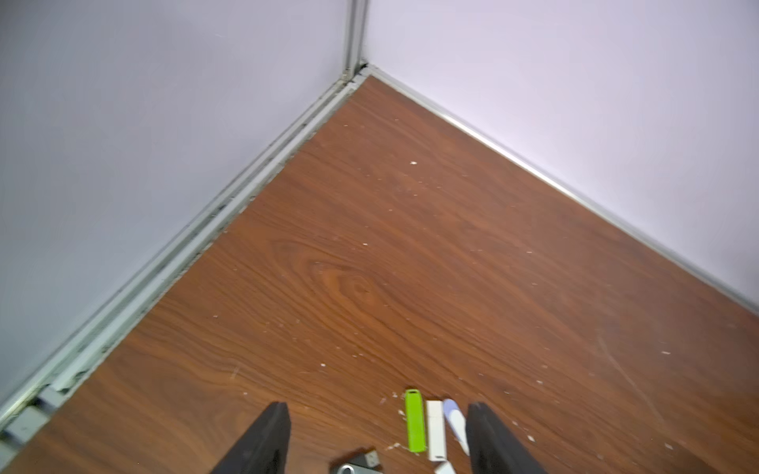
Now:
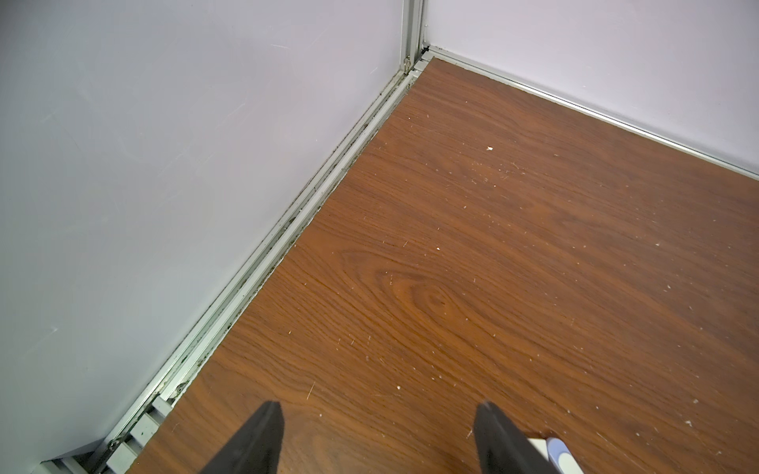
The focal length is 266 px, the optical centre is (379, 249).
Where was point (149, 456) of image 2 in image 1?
[36, 449]
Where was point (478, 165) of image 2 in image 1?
[404, 175]
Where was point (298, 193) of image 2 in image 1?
[231, 181]
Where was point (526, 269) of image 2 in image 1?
[436, 265]
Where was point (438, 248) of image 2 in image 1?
[365, 243]
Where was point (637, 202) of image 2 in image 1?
[518, 219]
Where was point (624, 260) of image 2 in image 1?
[506, 262]
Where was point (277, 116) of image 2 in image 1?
[214, 102]
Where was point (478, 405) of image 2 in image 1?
[390, 377]
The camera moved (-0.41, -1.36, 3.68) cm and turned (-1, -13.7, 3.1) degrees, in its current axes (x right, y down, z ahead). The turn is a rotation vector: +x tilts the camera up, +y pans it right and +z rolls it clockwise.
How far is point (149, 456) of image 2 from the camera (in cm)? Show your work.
Match in image 1: (36, 449)
Lens distortion: small, but non-square pixels can throw off triangulation
Estimated depth ~ 24.9 cm
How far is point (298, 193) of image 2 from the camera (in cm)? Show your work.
Match in image 1: (231, 181)
Lens distortion: small
Without the rotation = (231, 181) rotated by (1, 13.7, -3.1) degrees = (302, 189)
Parallax in x = 302 - 298 = 4 px, too small to triangulate
Estimated depth ~ 38.0 cm
